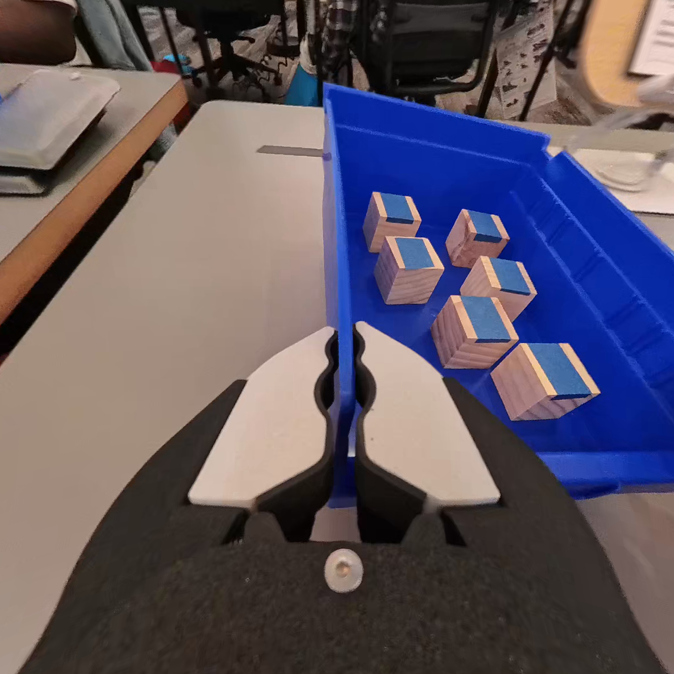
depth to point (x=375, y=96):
26.5 cm
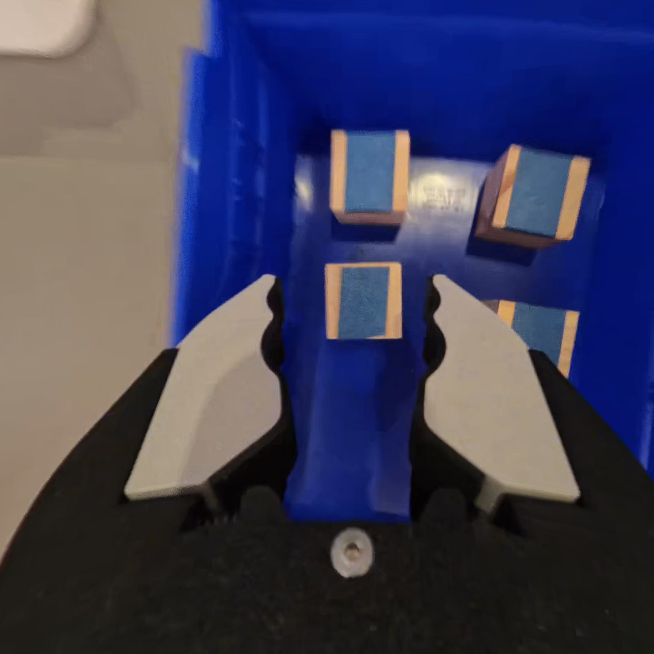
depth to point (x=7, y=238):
25.6 cm
